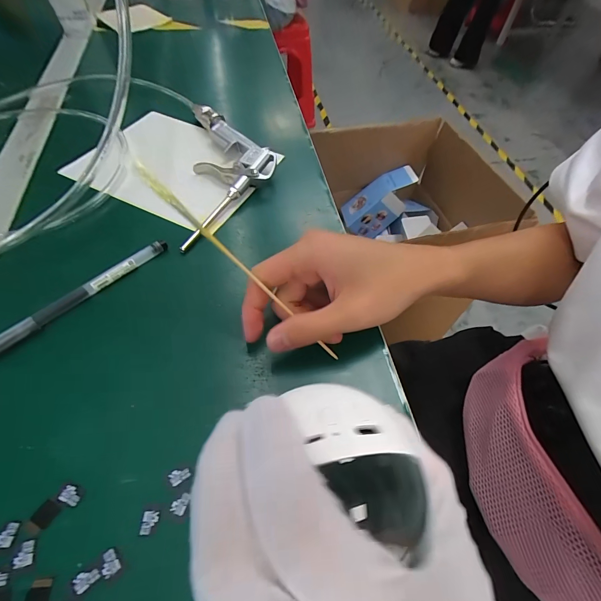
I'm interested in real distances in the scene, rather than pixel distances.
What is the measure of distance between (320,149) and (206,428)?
838 millimetres

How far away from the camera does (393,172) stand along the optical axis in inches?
39.63

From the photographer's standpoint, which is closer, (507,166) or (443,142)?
(443,142)

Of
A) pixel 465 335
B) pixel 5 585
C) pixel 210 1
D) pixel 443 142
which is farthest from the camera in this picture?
pixel 443 142

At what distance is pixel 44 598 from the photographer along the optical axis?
161 millimetres

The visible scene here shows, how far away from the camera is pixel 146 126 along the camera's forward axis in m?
0.402

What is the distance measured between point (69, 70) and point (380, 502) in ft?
2.774

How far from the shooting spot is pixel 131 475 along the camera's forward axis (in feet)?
0.631

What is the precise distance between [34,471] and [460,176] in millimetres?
1119

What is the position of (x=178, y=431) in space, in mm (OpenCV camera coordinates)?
(-77, 83, 207)

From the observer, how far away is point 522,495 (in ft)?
0.978

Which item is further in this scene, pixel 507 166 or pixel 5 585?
pixel 507 166

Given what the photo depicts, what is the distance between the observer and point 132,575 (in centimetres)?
16.7

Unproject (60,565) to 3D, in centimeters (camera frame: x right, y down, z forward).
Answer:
(-12.4, 13.6, 16.8)

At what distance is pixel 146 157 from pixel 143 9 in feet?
1.552

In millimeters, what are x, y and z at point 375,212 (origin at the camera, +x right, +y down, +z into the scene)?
(232, -271, 1004)

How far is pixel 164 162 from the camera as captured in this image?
39.5 centimetres

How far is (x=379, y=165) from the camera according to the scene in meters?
0.989

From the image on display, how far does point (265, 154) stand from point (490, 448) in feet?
1.258

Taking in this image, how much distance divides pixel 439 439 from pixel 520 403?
0.102 meters

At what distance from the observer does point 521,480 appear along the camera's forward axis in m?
0.301

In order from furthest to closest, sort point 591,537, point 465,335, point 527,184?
1. point 527,184
2. point 465,335
3. point 591,537

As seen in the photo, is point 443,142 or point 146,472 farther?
point 443,142
